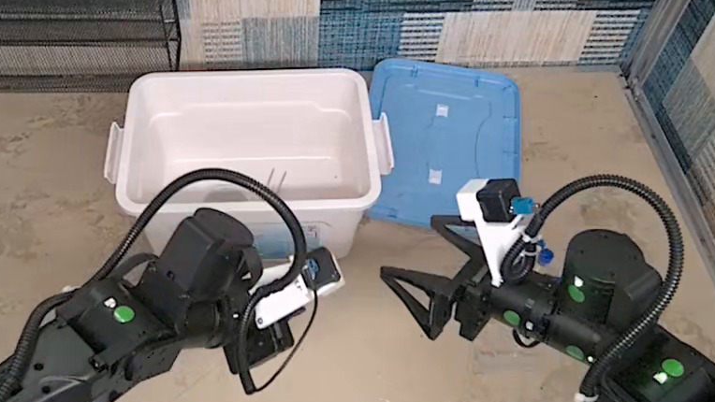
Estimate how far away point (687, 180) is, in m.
1.145
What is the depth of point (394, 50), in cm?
125.2
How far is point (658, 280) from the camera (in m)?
0.546
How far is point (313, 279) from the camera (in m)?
0.637
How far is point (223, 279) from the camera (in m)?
0.597
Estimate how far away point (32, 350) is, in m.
0.509
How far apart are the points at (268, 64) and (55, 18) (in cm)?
36.8
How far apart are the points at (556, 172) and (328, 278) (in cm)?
62.5
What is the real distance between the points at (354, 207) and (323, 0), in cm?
43.9
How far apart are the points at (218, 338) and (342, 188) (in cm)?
47.4
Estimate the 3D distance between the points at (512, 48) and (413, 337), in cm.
58.9
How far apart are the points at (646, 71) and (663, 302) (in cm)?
84.6
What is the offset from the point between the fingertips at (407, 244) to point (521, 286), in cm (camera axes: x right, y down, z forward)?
8.5, 2.5, -8.9
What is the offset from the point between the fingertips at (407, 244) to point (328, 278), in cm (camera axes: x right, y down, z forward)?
-8.7, 1.8, -8.9
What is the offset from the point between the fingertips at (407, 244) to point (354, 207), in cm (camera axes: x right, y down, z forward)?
-3.8, -2.6, 14.6
